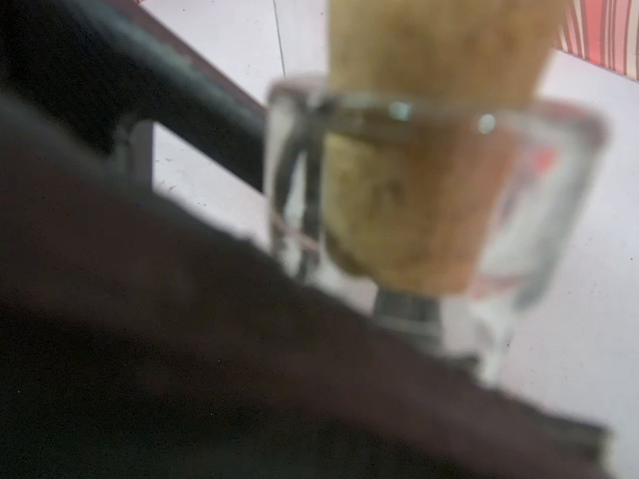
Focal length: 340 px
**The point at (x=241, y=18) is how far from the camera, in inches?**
approx. 18.0 inches

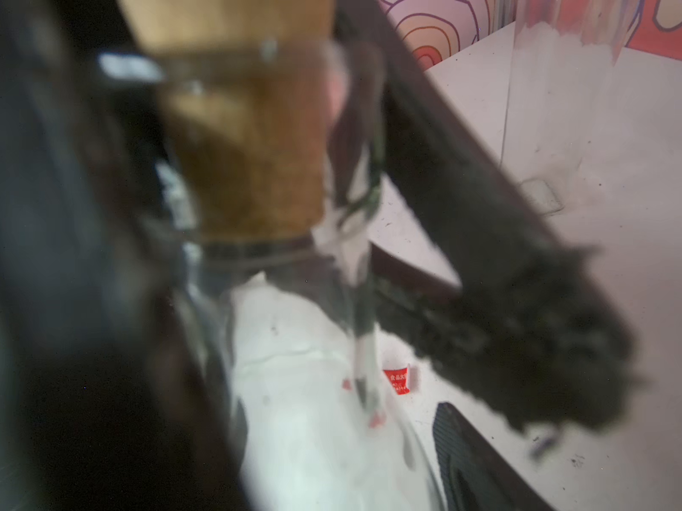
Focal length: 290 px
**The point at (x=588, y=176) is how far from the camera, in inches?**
approx. 12.8 inches

